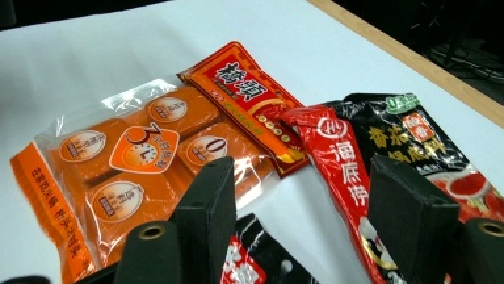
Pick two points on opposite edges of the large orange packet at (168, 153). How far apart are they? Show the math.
True size ≈ 25.7 cm
Opposite edges: (35, 214), (293, 98)
Size in pixels = √((293 − 35)² + (214 − 98)²) = 283 px
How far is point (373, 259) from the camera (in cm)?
18.8
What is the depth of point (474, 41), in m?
1.790
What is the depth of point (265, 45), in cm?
40.2
